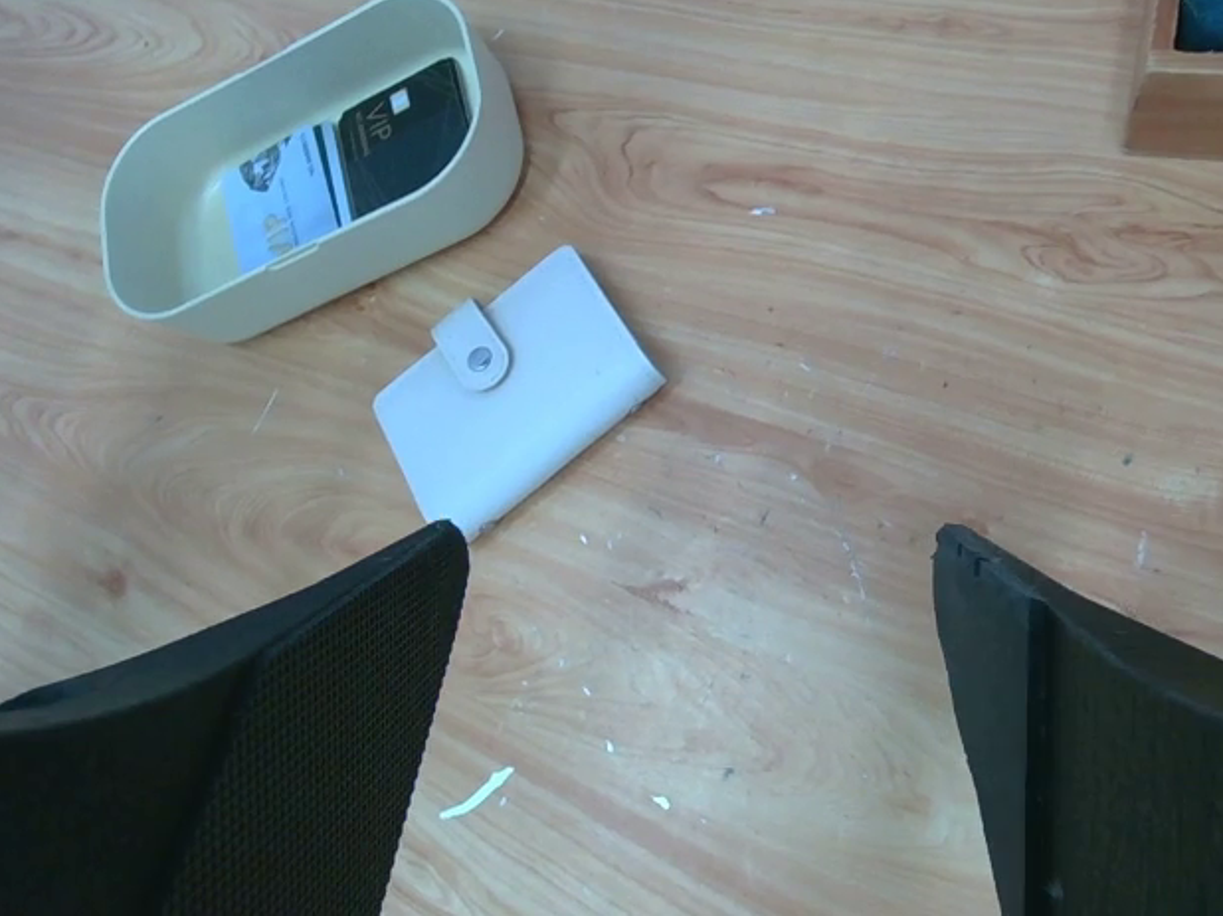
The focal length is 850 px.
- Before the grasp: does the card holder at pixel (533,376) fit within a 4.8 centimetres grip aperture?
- No
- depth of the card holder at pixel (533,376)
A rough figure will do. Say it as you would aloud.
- Thirty-two centimetres
